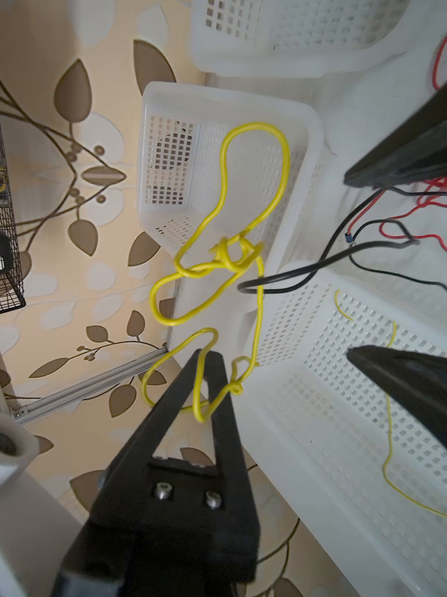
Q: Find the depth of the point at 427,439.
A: 34.5 cm, roughly.
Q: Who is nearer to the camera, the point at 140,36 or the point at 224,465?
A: The point at 224,465 is in front.
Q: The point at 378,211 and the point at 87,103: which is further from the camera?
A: the point at 87,103
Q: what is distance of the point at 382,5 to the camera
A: The camera is 22.6 cm from the point at 382,5.
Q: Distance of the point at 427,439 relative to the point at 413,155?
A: My estimate is 40.0 cm.
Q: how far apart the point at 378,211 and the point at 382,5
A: They're about 21.0 cm apart.
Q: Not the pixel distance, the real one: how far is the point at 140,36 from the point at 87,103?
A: They're about 13.1 cm apart.
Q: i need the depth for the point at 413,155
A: It's about 6.5 cm away.
